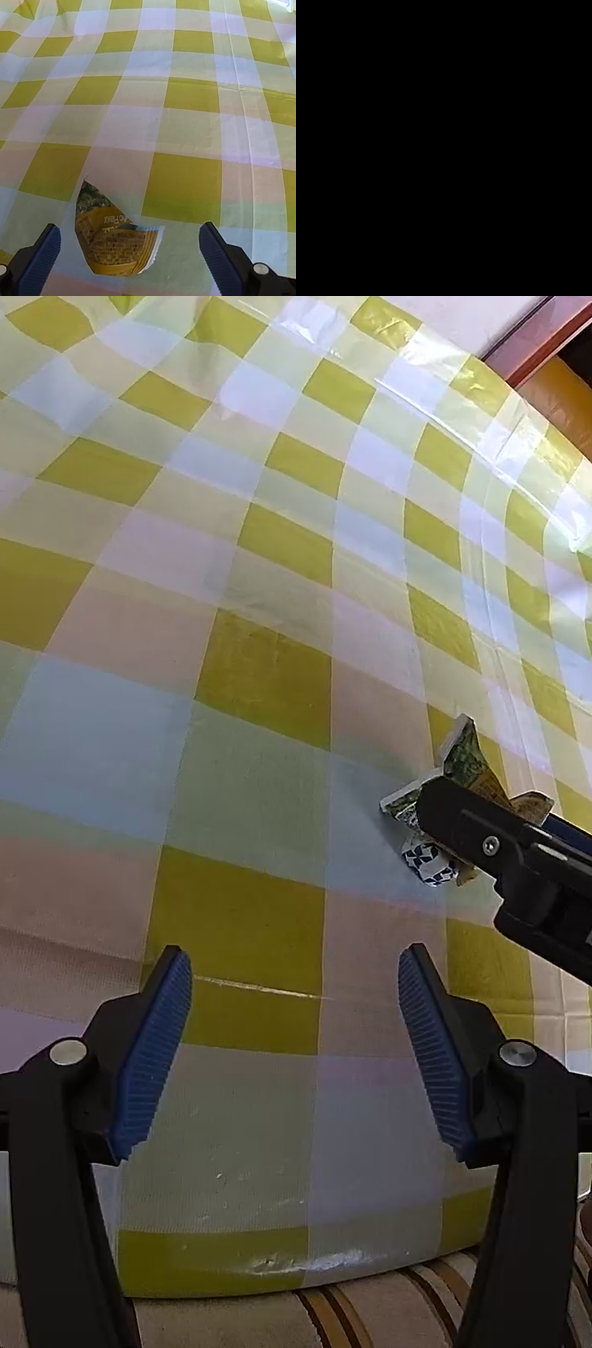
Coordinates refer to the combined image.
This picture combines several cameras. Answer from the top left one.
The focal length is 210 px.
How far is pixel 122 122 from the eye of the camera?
204 mm

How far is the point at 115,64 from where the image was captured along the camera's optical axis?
0.269m

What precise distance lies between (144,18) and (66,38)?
0.446ft

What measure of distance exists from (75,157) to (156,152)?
0.233 ft

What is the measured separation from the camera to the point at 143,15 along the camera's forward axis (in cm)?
30.8

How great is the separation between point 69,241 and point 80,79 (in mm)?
200

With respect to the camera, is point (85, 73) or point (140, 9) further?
point (140, 9)

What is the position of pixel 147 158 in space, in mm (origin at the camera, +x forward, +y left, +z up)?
(176, 0, -8)

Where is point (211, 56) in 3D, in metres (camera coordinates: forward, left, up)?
(0.258, -0.084, 0.122)

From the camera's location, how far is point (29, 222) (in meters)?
0.146

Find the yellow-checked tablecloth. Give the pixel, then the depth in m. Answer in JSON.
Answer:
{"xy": [183, 99], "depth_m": 0.217}

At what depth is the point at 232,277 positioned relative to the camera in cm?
6.9

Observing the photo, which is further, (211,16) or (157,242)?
(211,16)

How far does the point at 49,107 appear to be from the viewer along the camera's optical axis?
0.762ft

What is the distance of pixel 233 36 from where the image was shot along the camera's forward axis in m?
0.272

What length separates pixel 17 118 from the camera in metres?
0.230
